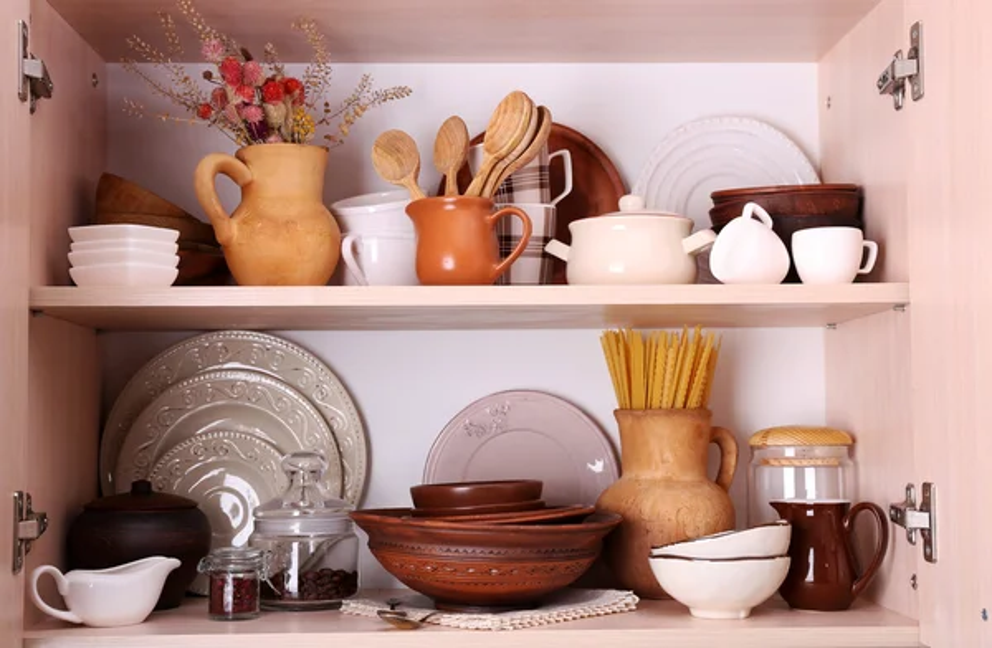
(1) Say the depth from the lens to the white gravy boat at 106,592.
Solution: The depth is 187.5 centimeters.
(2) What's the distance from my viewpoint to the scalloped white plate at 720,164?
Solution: The camera is 219.4 centimeters from the scalloped white plate at 720,164.
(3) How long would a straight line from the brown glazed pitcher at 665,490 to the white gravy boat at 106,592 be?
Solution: The distance is about 59.1 centimeters.
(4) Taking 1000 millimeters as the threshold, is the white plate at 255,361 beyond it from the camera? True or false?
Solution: true
